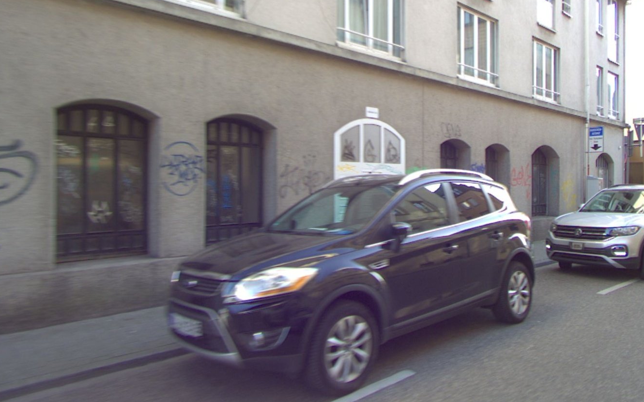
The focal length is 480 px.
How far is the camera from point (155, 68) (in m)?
5.88

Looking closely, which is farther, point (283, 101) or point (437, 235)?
point (283, 101)

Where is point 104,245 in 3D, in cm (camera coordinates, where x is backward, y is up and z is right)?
(-595, -50, -258)

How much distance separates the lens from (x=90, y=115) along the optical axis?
5.81m

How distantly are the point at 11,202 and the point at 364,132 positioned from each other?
506 centimetres

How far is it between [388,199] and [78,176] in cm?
372

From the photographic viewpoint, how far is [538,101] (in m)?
12.0

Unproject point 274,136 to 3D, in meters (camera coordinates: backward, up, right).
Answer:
(-7.06, 0.91, -0.69)

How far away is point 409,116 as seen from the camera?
8.91 meters

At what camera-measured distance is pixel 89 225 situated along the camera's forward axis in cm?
586

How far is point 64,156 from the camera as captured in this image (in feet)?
18.5

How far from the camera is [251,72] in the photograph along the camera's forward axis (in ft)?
22.1

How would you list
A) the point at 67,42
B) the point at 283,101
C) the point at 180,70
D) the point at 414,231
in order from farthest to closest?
the point at 283,101 > the point at 180,70 > the point at 67,42 > the point at 414,231

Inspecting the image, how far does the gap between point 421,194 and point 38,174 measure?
396cm

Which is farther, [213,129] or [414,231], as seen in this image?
[213,129]

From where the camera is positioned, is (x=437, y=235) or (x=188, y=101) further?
(x=188, y=101)

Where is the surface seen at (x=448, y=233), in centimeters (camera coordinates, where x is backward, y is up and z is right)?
(-450, -29, 121)

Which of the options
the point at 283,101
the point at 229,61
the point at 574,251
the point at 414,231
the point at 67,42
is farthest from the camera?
the point at 574,251

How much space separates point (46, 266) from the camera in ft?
17.2

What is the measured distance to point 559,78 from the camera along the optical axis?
13115 millimetres

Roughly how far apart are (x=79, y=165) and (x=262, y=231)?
255 centimetres

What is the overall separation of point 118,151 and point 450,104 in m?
6.47

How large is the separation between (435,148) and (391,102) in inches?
58.3
